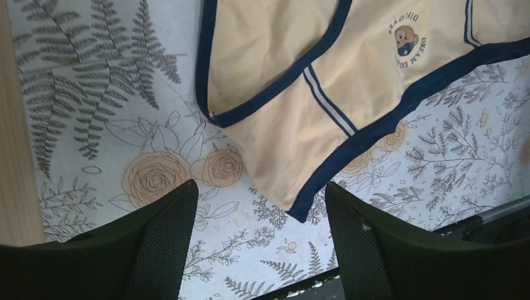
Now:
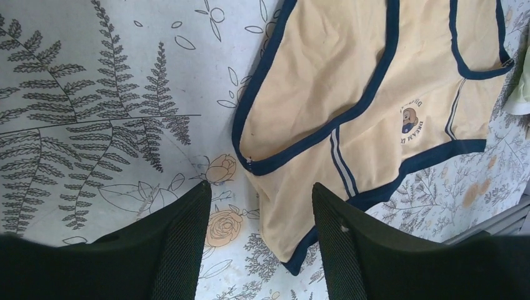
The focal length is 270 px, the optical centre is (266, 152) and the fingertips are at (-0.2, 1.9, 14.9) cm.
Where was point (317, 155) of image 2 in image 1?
[293, 98]
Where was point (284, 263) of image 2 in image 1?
[286, 211]
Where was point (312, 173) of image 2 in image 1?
[292, 117]
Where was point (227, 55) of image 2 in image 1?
out of view
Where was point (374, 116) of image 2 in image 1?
[348, 44]
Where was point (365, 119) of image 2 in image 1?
[338, 50]
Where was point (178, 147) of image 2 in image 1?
[170, 86]
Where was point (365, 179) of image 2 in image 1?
[360, 114]
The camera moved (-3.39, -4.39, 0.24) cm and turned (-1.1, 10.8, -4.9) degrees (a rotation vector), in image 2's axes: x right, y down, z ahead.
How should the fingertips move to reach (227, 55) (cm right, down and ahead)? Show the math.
Same point in image 1: out of view, so can't triangulate
Depth ≈ 13.5 cm
Right of the camera = (x - centre x) × depth / focal length = (227 - 266) × 13.5 / 270 = -1.9 cm
Down from the camera = (y - centre y) × depth / focal length = (55 - 152) × 13.5 / 270 = -4.8 cm
From the fingertips = (right, down, depth) - fingertips = (-1.9, -4.8, 13.5) - (-0.2, 1.9, 14.9) = (-1.7, -6.7, -1.4) cm
Would the fingertips close on that exact spot? no
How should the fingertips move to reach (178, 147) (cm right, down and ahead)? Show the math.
Same point in image 1: (170, 86)
Lens distortion: small
Without the rotation = (170, 86) rotated by (1.1, -10.8, 4.9) degrees = (114, 63)
Shift in y = 63 - 147 = -84 px
Pixels from centre = 63 - 152 = -89 px
Depth = (focal length × move down - pixels from centre × move ahead) / shift = (270 × (-4.39) - (-89) × 0.24) / (-84) = (-1185.3 - (-21.36)) / (-84) = -1163.94 / (-84) = 13.9 cm
Right of the camera = (x - centre x) × depth / focal length = (178 - 266) × 13.9 / 270 = -4.5 cm
Down from the camera = (y - centre y) × depth / focal length = (147 - 152) × 13.9 / 270 = -0.3 cm
From the fingertips = (right, down, depth) - fingertips = (-4.5, -0.3, 13.9) - (-0.2, 1.9, 14.9) = (-4.3, -2.2, -1.0) cm
Would the fingertips close on that exact spot? no
